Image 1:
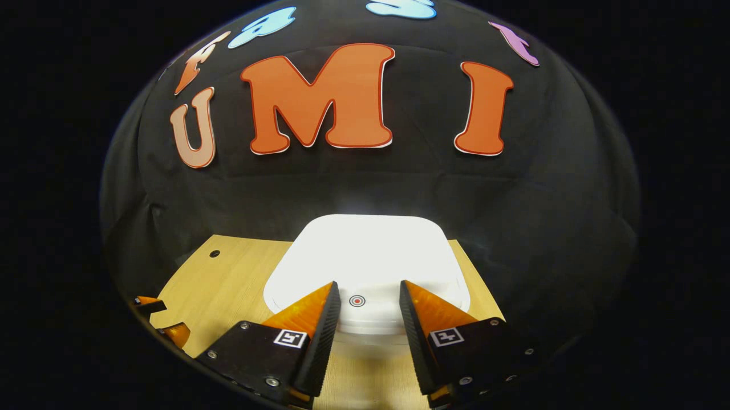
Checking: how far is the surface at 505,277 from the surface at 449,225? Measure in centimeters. 37.3
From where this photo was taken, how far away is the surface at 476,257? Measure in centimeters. 62.4
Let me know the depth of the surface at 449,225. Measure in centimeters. 54.1
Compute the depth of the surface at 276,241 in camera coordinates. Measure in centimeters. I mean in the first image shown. 63.2
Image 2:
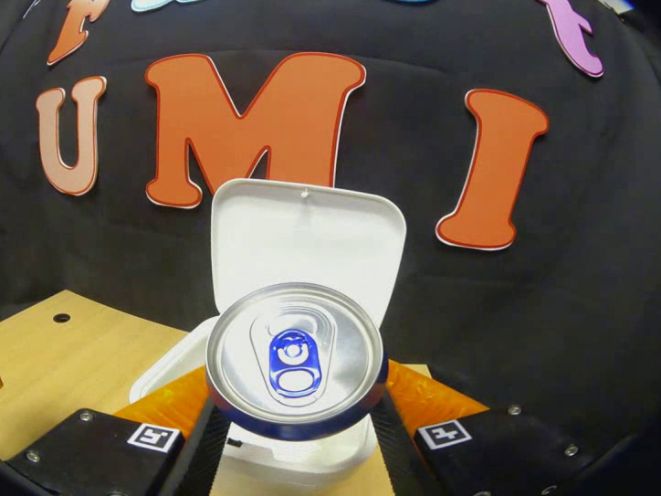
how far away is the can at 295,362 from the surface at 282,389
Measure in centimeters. 1.0
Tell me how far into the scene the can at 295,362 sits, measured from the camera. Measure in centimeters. 8.0
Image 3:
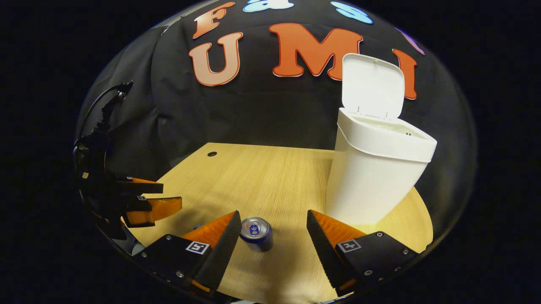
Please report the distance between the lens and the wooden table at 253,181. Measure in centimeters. 44.8
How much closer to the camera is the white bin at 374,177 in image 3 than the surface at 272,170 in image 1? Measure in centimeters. 22.8
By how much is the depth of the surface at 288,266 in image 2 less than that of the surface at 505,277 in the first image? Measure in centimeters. 23.1
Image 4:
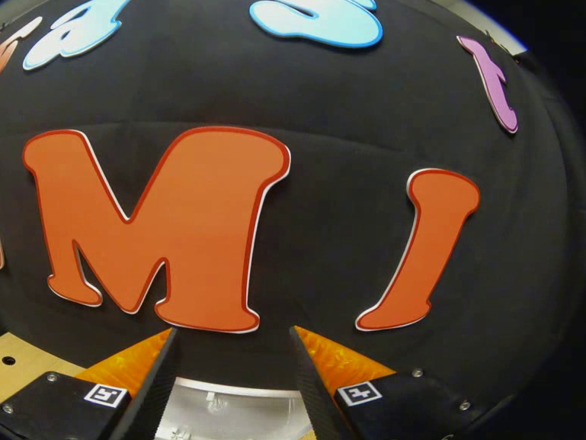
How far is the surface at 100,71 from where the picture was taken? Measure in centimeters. 16.4
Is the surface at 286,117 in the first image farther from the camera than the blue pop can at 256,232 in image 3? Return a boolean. true
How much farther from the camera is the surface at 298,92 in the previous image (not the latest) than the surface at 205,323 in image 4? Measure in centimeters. 19.6
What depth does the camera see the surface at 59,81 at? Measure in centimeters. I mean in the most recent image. 14.8
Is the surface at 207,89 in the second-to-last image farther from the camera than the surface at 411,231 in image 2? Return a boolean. true
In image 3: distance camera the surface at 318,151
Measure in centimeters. 60.5
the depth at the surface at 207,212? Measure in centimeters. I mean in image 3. 32.7
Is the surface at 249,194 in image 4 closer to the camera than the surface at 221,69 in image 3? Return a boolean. true
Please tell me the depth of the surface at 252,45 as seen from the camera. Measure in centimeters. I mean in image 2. 30.8
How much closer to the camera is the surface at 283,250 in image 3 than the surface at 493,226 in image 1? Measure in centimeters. 30.2
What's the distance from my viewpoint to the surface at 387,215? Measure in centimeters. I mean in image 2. 24.4
